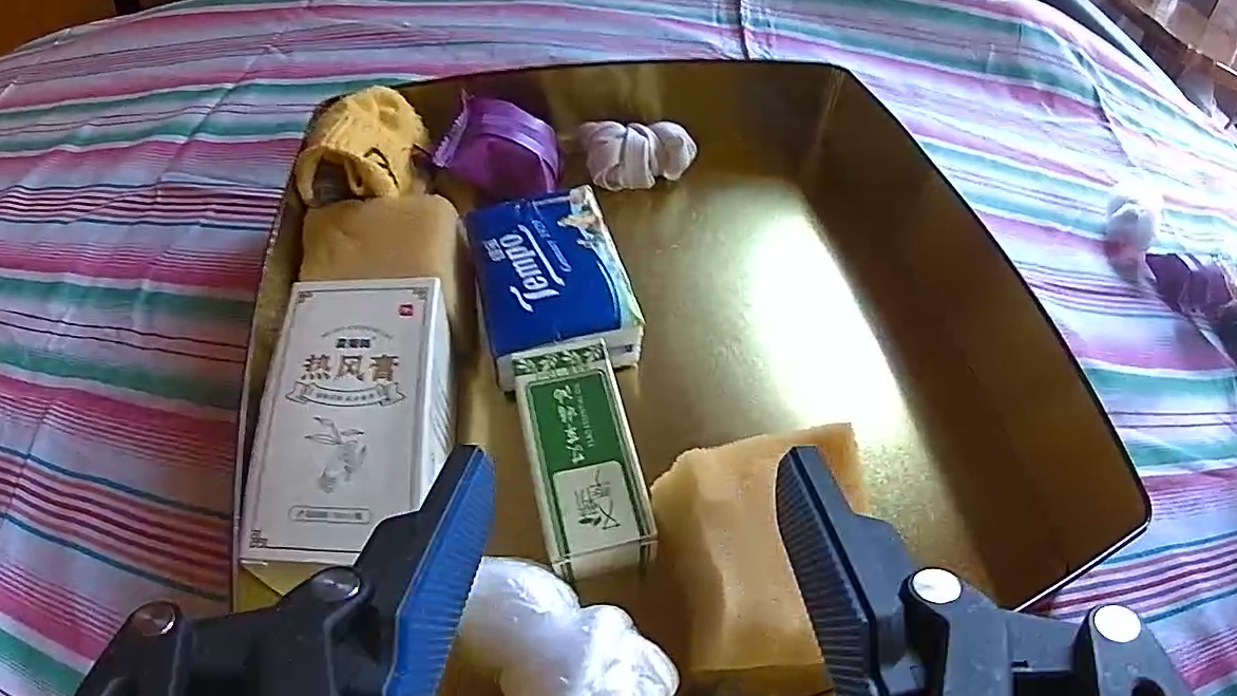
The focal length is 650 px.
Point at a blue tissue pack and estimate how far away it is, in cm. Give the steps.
Pixel: (554, 288)
Edge pixels: (478, 301), (626, 273)
Size in the image = √((626 - 478)² + (301 - 273)²) = 151 px
Real size ≈ 5.4 cm
Distance from the camera = focal length · real size / size in the image = 650 · 5.4 / 151 = 23.2 cm
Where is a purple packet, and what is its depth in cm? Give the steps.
Pixel: (496, 151)
Edge pixels: (479, 194), (528, 113)
Size in the image = √((528 - 479)² + (194 - 113)²) = 95 px
Real size ≈ 4.2 cm
Distance from the camera = focal length · real size / size in the image = 650 · 4.2 / 95 = 28.7 cm
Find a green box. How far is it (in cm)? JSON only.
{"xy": [591, 468], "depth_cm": 18.3}
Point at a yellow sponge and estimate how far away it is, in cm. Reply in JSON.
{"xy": [744, 563], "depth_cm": 16.2}
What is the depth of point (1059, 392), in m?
0.205
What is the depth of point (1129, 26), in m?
0.863
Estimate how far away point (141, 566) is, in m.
0.169
